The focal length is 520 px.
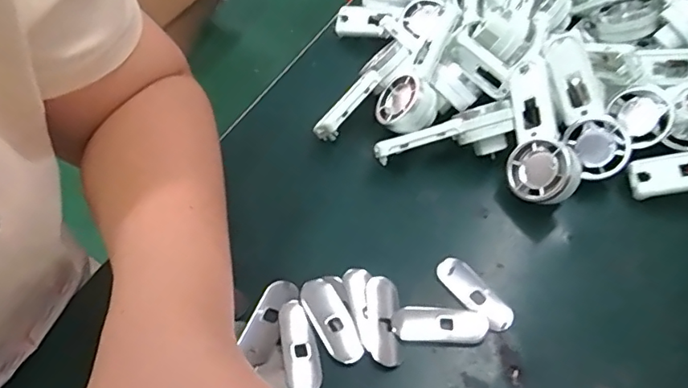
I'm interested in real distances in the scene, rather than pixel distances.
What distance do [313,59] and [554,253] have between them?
0.791 ft

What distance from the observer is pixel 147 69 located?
30.2 cm

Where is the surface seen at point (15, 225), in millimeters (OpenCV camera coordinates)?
(-133, 13, 210)

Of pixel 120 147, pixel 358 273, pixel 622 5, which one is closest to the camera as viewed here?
pixel 120 147

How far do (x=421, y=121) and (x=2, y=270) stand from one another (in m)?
0.256

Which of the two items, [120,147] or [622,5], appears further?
[622,5]

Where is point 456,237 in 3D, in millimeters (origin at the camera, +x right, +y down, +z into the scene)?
(69, 27, 319)

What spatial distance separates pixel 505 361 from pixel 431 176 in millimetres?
130

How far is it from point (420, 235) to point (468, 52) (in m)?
0.138

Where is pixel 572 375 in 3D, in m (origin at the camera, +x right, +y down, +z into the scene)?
(0.118, 0.093, 0.267)

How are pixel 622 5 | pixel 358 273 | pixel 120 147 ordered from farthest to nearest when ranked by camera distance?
1. pixel 622 5
2. pixel 358 273
3. pixel 120 147

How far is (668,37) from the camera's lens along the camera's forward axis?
34.7 centimetres

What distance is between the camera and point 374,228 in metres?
0.324

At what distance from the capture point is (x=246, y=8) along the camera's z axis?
64.89 inches

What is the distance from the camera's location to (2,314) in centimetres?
21.5

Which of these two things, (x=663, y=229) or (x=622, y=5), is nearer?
(x=663, y=229)

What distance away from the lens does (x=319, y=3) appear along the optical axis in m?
1.694

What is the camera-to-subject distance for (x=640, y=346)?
277 millimetres

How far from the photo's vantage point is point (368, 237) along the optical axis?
31.9cm

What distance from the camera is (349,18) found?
1.415ft

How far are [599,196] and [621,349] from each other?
0.107 meters

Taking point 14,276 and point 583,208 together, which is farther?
point 583,208

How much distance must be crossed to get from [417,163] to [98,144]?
0.200m
